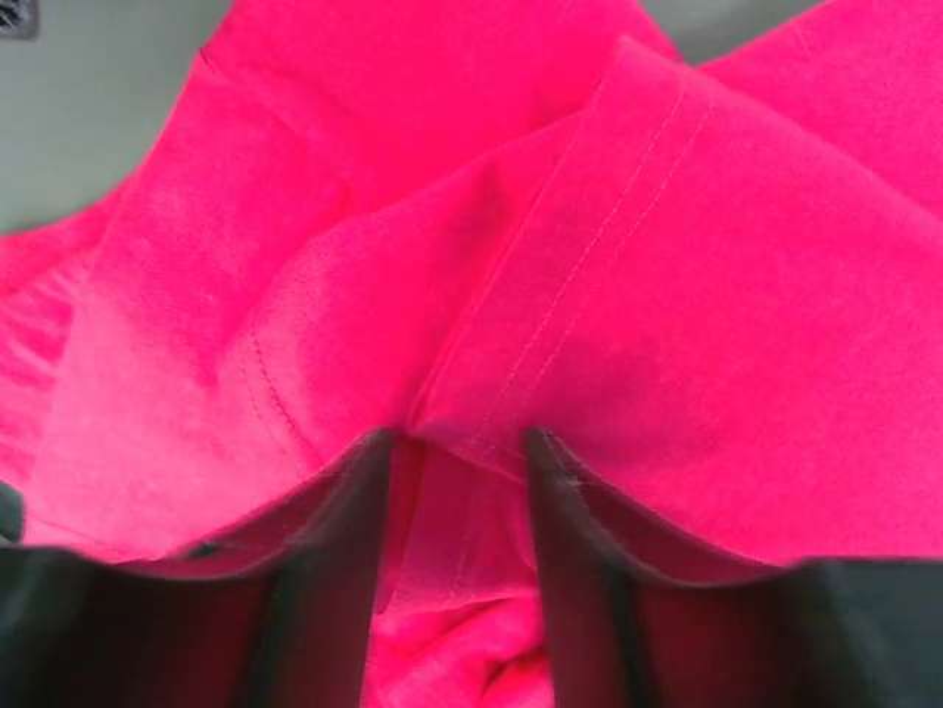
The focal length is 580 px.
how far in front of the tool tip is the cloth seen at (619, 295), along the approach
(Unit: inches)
That'd be 0.5 inches.
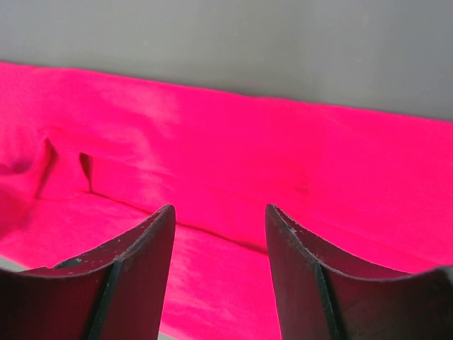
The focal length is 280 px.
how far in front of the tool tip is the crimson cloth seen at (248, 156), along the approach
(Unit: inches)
That'd be 2.9 inches.
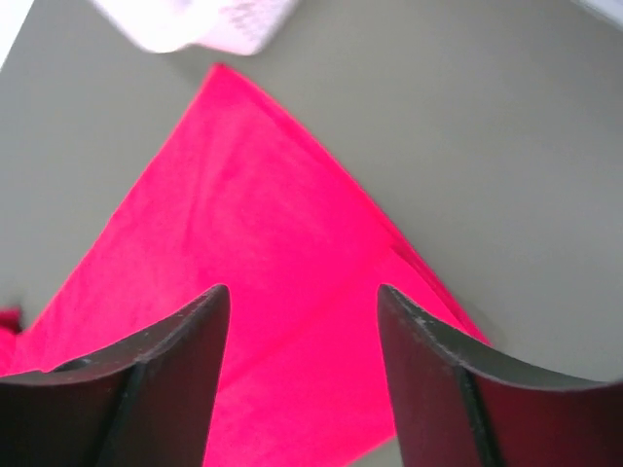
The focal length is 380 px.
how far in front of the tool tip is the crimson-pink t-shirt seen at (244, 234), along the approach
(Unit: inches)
That'd be 5.4 inches.
